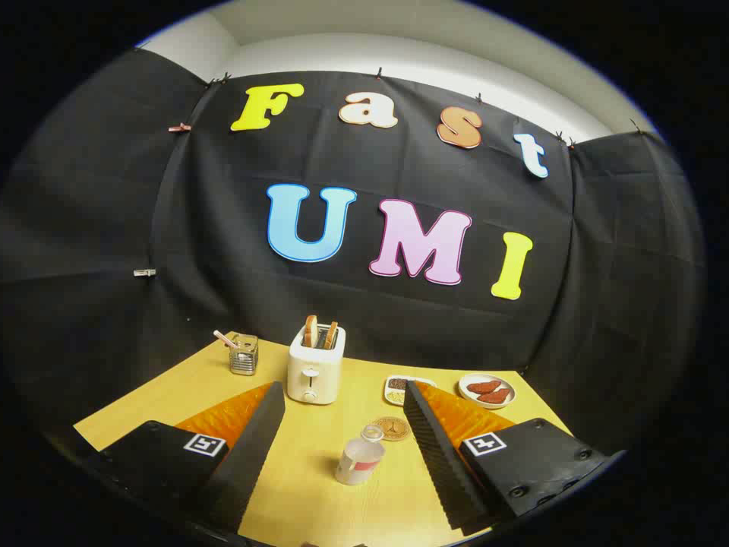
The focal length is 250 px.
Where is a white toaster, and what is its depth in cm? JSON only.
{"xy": [314, 363], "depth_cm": 50.0}
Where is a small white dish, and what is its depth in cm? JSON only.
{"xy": [473, 378], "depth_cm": 68.7}
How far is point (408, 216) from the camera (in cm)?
84.2
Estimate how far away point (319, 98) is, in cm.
76.8
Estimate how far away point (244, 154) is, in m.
0.804
